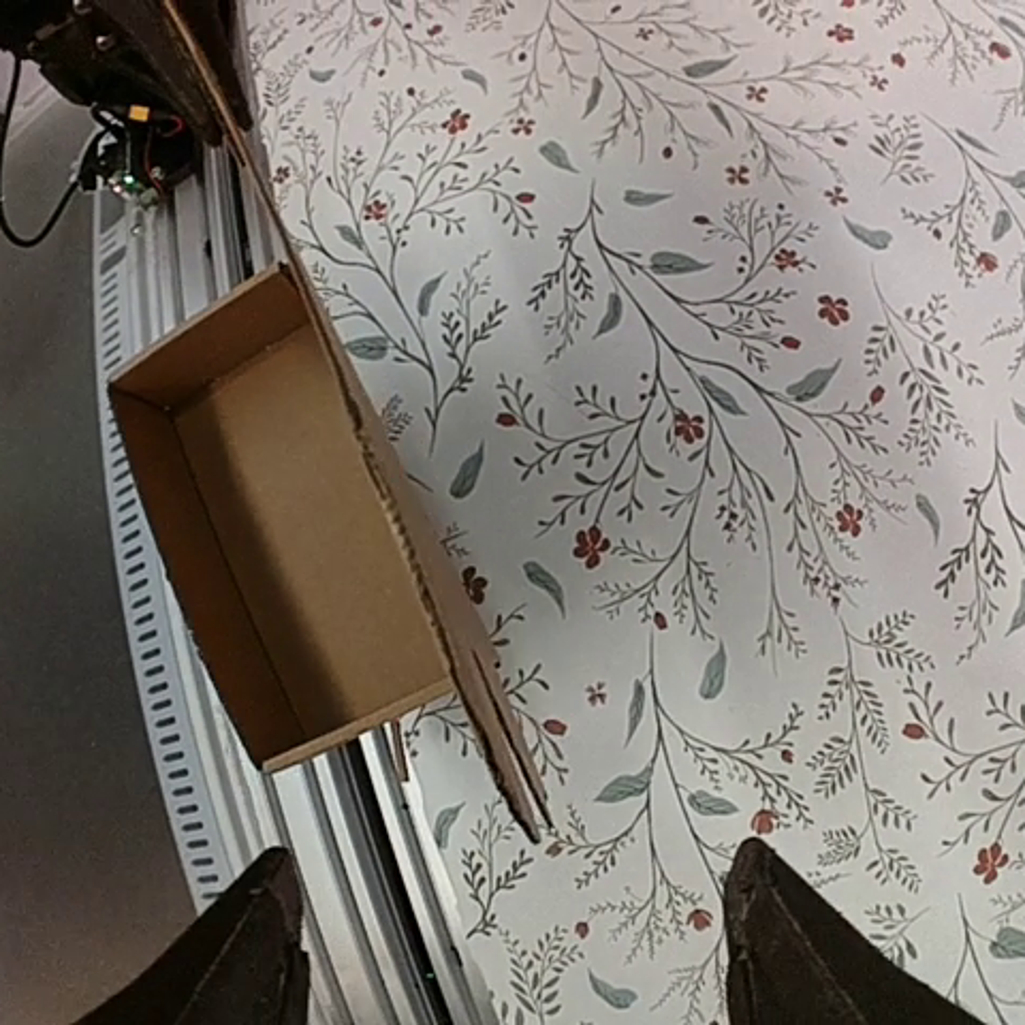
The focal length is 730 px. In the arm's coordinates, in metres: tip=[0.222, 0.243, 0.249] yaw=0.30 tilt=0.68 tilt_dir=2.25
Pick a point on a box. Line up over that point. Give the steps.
Box: at (327, 609)
Where the gripper would land: (665, 718)
Offset right in the image ≈ -0.134 m
Offset up in the image ≈ 0.053 m
Image right, in the arm's axes = (cos(yaw), sin(yaw)) = (cos(0.30), sin(0.30)) = (0.955, 0.296)
Image up, in the arm's axes = (-sin(yaw), cos(yaw)) = (-0.296, 0.955)
Move = offset right × image right + offset up × image up = -0.134 × (0.955, 0.296) + 0.053 × (-0.296, 0.955) = (-0.144, 0.011) m
New position = tip + move = (0.222, 0.243) + (-0.144, 0.011) = (0.078, 0.254) m
Distance to move = √((-0.144)² + 0.011²) = 0.144 m
Already lined up (within 0.02 m)? 0.144 ≥ 0.02, so no
